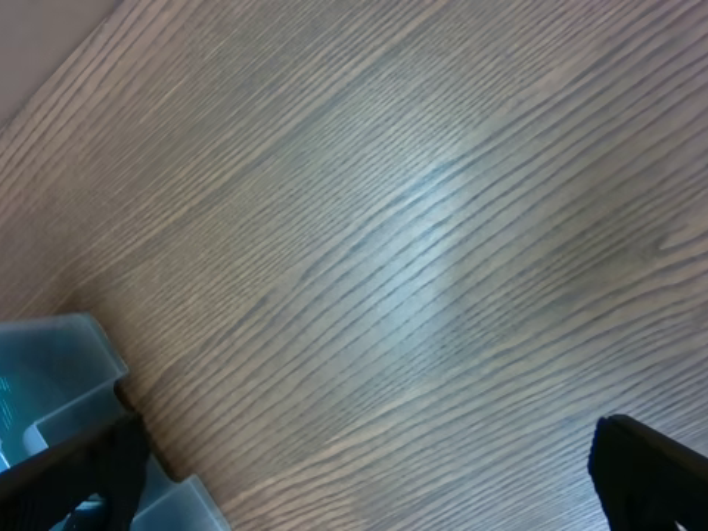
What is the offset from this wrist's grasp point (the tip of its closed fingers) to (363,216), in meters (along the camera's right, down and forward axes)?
(0.005, -0.070, 0.252)

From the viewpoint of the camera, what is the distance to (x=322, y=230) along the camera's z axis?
14.04 inches

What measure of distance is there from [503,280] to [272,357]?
0.185 metres

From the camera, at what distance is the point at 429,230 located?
13.21 inches

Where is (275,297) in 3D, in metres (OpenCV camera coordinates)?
(-0.060, 0.025, 0.372)

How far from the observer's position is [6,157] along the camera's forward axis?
1.397 ft

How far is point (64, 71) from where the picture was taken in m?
0.401

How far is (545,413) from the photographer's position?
0.328 meters

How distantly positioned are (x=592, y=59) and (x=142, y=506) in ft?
1.483

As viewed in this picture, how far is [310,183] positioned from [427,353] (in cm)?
15.1

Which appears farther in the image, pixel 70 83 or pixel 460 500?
pixel 70 83

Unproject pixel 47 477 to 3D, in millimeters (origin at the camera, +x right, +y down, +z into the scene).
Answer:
(-43, 30, 69)

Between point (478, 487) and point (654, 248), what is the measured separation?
206 millimetres

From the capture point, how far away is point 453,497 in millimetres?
351

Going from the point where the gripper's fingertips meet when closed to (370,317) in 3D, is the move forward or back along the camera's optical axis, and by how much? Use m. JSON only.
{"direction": "forward", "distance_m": 0.259}

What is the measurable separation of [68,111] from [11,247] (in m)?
0.136

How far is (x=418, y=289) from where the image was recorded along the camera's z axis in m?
0.342

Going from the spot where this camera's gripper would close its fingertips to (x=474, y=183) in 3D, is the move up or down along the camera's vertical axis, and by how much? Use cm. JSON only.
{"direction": "up", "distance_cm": 9.0}

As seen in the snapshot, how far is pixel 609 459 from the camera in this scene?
8.7 centimetres

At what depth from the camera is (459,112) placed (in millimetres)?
322

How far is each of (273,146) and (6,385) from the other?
242 millimetres

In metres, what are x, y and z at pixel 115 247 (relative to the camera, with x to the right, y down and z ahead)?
(-0.199, -0.015, 0.406)

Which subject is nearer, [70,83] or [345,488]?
[345,488]

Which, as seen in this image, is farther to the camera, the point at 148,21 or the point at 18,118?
the point at 18,118

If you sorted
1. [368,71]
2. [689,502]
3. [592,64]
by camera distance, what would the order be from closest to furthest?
[689,502] < [592,64] < [368,71]

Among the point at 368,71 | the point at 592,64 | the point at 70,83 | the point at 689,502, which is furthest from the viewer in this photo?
the point at 70,83

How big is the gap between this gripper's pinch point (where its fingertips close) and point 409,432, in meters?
0.278
